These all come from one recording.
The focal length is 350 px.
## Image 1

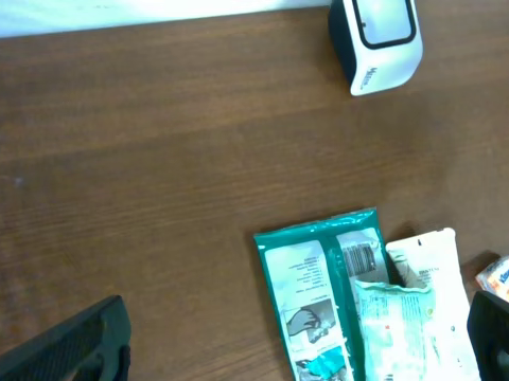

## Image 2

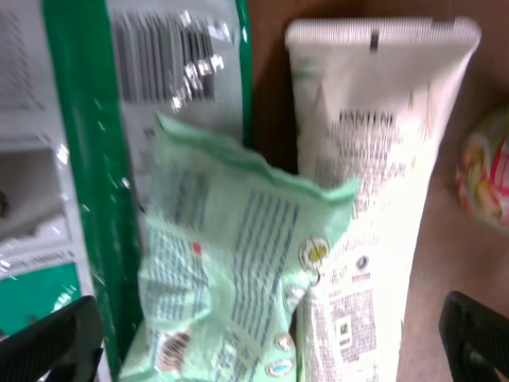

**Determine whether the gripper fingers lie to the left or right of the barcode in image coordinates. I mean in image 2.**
Right

